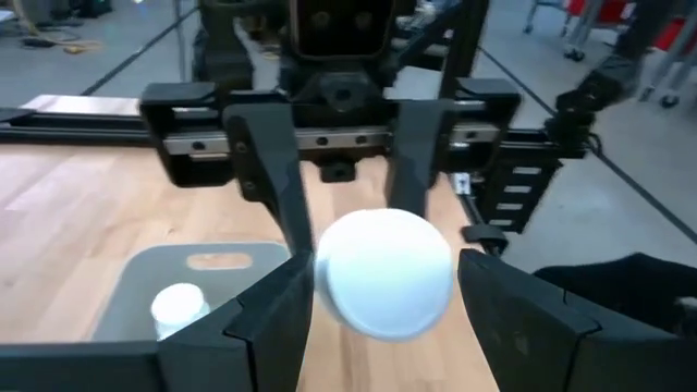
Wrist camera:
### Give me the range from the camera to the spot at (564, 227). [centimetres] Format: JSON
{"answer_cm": 177.1}

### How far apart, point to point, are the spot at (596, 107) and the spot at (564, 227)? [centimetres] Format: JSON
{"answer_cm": 139.9}

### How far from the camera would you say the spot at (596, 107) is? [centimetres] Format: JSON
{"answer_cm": 58.0}

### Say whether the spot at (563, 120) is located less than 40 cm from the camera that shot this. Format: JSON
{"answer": false}

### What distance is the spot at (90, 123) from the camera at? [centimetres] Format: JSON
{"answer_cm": 57.6}

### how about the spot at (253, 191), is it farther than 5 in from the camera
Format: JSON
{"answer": true}

